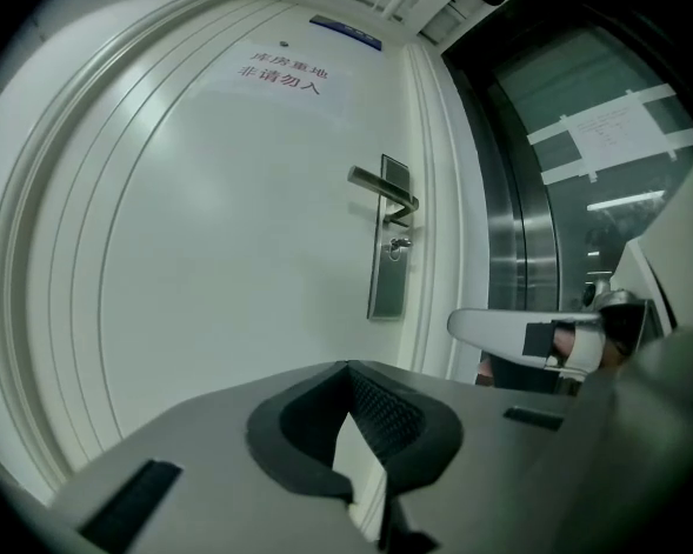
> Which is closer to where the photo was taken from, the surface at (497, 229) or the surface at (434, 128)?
The surface at (434, 128)
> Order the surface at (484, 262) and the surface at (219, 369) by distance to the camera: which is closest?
The surface at (219, 369)
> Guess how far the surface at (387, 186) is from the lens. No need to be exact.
10 in
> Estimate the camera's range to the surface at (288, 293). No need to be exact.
10 in
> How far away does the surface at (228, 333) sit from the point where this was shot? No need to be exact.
8 in
